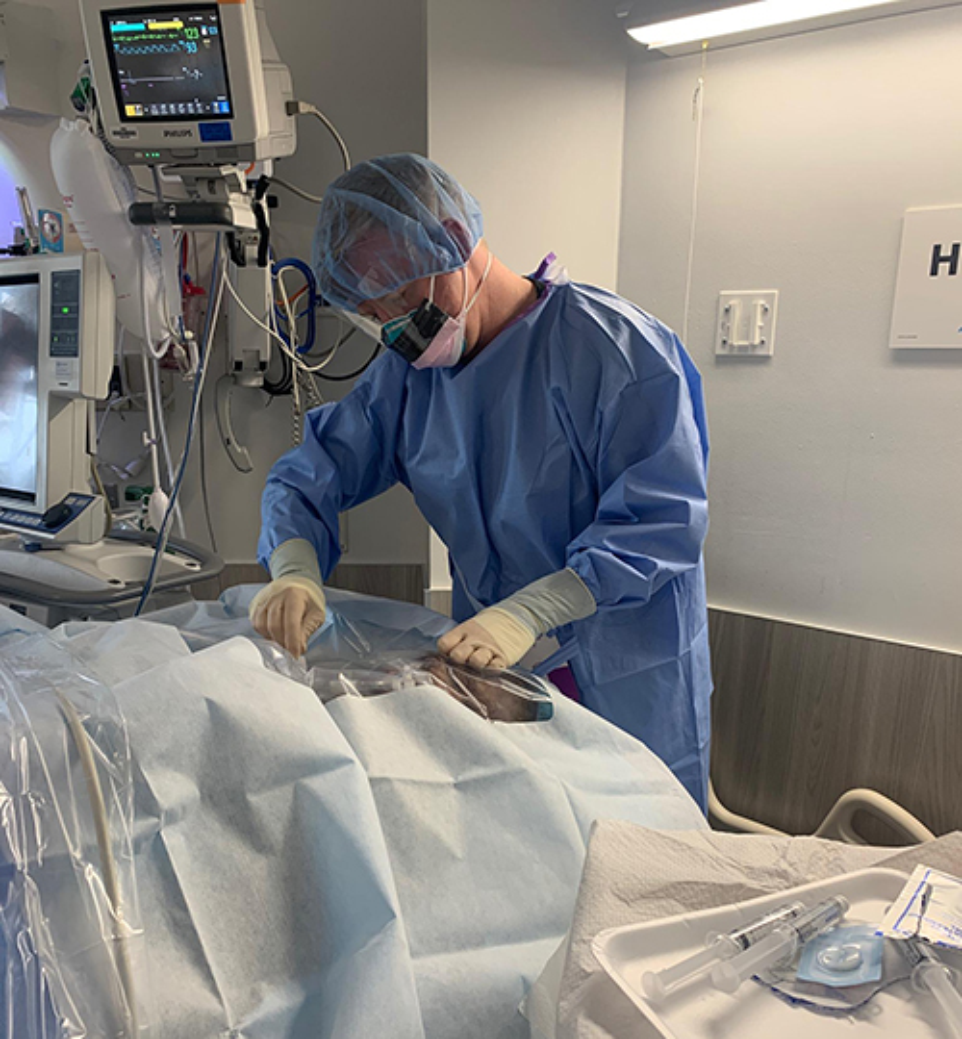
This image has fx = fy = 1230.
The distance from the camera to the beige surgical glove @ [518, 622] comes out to 5.2 feet.
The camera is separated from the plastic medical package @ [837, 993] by 3.3 feet.
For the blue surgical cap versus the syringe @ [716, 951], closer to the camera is the syringe.
